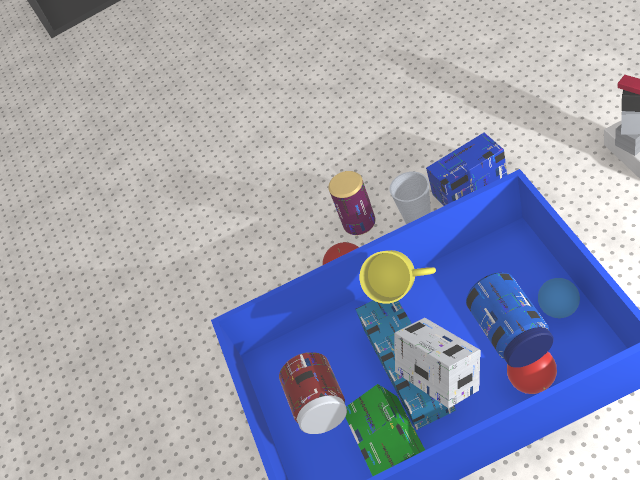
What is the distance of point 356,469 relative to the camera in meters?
1.289

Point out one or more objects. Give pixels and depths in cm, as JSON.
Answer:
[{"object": "box", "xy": [382, 429], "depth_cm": 123.4}, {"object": "jar", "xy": [313, 393], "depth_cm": 123.7}]

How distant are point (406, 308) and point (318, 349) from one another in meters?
0.173

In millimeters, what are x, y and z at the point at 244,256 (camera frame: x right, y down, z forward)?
(-152, 33, 1633)

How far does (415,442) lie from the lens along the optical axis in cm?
123.5

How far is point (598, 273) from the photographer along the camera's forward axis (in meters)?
1.260

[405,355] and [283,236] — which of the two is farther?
[283,236]

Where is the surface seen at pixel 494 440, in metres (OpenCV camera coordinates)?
(0.255, 0.293, 1.188)

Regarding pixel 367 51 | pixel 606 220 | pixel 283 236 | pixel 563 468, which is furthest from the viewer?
pixel 367 51

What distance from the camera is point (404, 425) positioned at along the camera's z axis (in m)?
1.246

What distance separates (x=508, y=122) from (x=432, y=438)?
0.704 metres

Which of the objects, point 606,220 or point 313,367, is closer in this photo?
point 313,367

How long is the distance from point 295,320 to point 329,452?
257 millimetres

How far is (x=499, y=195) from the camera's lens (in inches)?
56.58

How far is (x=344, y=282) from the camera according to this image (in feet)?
4.744

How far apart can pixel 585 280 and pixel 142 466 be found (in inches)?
31.94

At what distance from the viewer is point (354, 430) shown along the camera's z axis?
1.259 metres

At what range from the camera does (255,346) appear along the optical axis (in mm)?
1479
